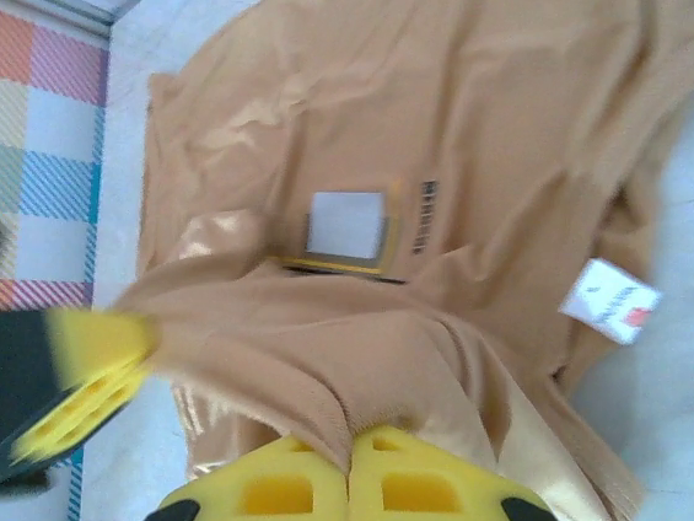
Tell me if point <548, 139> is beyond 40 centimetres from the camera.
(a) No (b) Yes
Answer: a
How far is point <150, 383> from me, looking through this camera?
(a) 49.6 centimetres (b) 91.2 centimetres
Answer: a
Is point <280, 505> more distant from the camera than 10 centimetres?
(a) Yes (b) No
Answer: b
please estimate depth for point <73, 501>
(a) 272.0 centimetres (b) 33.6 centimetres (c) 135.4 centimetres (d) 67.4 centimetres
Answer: d
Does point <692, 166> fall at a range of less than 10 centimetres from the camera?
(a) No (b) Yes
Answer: a
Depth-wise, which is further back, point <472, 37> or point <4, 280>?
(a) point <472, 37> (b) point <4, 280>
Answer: b
